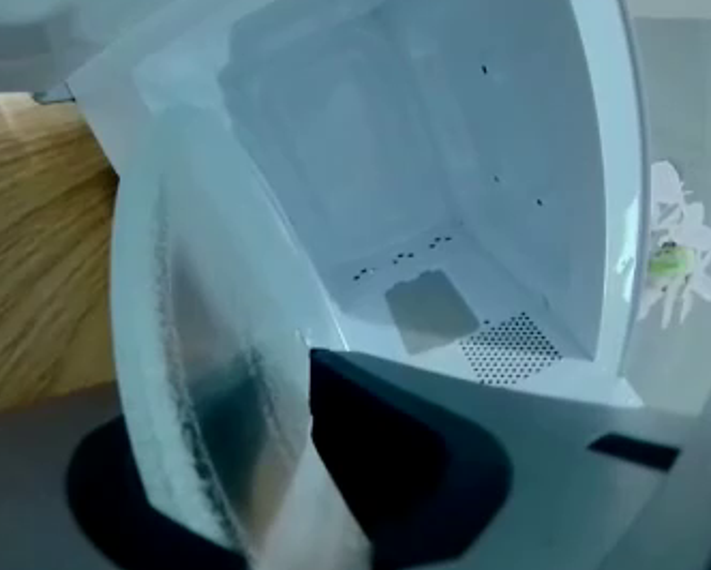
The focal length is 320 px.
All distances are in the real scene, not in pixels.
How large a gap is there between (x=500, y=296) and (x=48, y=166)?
33.9cm

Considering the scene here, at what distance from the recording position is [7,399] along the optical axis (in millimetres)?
58

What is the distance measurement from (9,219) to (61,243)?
2.2cm

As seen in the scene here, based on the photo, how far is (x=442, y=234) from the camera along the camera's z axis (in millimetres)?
406

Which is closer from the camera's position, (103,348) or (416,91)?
(103,348)

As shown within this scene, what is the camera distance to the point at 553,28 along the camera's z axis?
0.370ft

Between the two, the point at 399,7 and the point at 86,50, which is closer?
the point at 86,50

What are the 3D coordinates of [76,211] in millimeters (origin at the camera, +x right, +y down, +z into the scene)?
(-109, -23, 95)

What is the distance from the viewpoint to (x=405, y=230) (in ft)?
1.363

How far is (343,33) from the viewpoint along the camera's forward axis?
0.267 metres

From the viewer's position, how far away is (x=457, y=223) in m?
0.404

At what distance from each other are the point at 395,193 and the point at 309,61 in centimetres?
18.4

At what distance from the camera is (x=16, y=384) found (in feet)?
0.202

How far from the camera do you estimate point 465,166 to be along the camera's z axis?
0.328 meters

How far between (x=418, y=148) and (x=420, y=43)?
0.398 ft

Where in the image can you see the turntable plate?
(198,348)

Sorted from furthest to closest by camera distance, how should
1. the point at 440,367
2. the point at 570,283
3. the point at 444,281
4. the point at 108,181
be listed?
the point at 444,281
the point at 440,367
the point at 570,283
the point at 108,181

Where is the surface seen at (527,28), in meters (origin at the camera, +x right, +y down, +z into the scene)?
(0.097, -0.121, 0.129)
